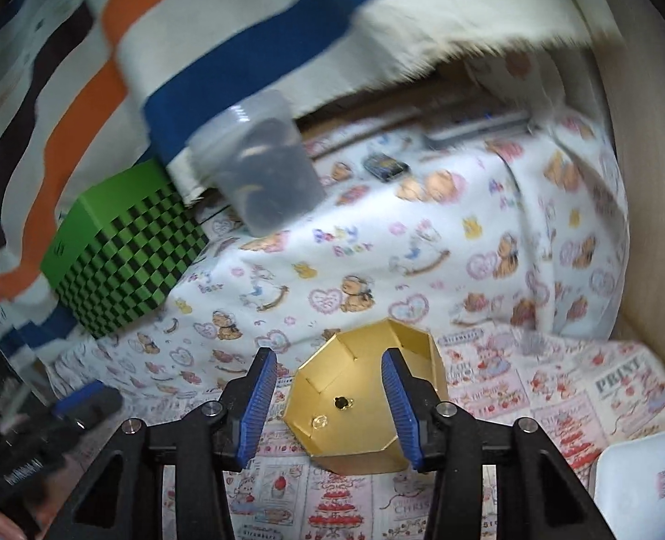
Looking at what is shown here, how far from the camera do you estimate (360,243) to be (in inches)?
7.75

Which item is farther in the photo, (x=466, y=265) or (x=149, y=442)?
(x=466, y=265)

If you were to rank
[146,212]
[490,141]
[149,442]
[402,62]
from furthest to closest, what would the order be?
[146,212] → [490,141] → [402,62] → [149,442]

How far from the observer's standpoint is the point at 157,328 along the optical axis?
27.1 cm

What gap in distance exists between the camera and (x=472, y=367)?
0.20 metres

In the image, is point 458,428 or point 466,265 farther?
point 466,265

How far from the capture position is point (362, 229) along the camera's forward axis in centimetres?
19.1

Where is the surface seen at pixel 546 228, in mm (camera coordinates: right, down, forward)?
(157, -32, 163)

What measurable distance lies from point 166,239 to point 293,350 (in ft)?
0.58

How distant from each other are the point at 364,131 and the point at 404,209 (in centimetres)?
13.1

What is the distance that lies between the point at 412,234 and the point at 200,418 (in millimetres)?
167

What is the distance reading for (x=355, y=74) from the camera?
0.650ft

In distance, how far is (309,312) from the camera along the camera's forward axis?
242mm

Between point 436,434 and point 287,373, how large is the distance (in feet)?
0.80

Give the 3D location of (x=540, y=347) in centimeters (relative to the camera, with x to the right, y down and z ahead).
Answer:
(17.7, 6.4, 18.6)

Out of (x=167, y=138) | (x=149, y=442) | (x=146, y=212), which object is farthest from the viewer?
(x=146, y=212)

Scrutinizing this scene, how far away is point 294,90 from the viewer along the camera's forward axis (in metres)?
0.23

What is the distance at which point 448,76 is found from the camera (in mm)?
253

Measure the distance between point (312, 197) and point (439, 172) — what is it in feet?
0.33

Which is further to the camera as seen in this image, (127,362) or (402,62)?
(127,362)

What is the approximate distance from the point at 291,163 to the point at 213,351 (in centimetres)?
21.0

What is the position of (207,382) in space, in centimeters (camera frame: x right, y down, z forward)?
(-16.0, 14.3, 31.6)

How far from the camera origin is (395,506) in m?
0.13
